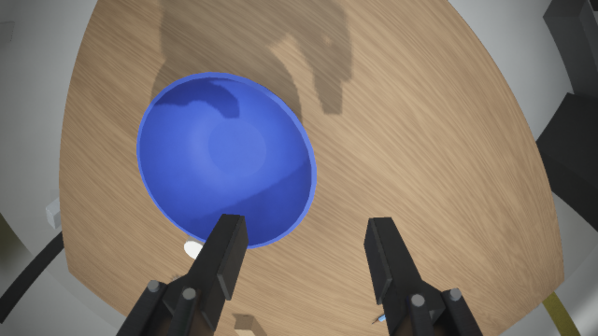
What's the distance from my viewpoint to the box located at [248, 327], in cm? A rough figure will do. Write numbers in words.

Twenty-nine centimetres.

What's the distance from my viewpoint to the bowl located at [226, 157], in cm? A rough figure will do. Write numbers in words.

Nineteen centimetres.

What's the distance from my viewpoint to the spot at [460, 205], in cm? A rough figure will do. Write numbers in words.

Twenty-one centimetres.

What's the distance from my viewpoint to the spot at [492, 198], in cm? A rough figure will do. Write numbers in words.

Twenty centimetres.

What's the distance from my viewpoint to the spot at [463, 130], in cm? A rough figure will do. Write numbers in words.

Seventeen centimetres.

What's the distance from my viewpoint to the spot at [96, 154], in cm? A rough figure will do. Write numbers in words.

Twenty-one centimetres.

